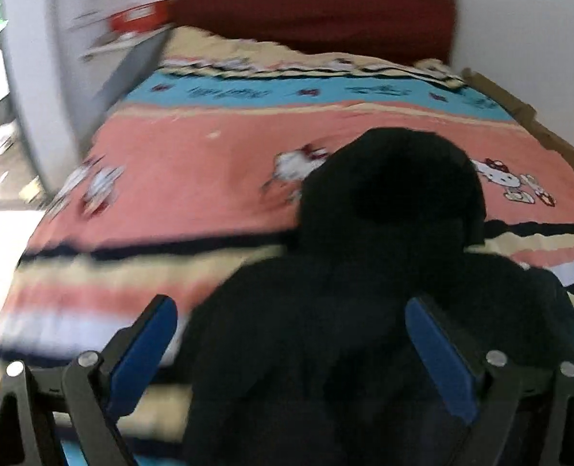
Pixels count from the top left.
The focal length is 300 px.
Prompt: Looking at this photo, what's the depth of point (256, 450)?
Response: 6.9 inches

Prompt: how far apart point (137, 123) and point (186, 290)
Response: 22.1 inches

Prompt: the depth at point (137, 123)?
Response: 26.4 inches

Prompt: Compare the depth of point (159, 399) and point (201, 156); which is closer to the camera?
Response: Point (159, 399)

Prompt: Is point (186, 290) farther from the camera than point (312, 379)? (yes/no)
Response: Yes

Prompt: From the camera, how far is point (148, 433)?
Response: 8.4 inches

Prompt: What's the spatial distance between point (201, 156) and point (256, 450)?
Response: 20.1 inches

